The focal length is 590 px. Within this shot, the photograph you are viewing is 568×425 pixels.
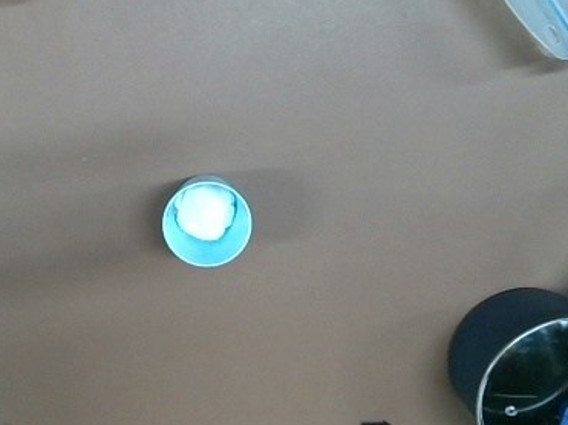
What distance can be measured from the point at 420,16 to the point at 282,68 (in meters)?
0.14

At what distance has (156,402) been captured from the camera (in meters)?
0.64

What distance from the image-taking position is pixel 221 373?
635mm

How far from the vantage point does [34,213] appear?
56.2 cm

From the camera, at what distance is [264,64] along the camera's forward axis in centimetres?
55.6

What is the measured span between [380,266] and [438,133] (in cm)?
14.6

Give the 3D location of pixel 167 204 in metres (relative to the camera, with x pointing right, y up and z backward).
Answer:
(-0.115, 0.008, -0.578)

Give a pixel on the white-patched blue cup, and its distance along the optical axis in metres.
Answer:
(207, 222), 0.571 metres

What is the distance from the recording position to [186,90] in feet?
1.81

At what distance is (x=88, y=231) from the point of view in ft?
1.88

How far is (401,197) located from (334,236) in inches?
3.04

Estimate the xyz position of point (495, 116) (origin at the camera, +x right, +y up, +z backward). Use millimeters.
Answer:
(205, 94, -600)

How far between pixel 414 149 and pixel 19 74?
38.4 centimetres

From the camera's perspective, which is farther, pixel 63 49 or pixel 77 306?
pixel 77 306

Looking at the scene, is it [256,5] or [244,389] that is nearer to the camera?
[256,5]

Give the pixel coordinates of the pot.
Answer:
(561, 392)

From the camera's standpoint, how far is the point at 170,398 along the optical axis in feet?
2.08

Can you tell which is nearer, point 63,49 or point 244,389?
point 63,49

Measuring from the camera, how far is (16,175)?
550 mm
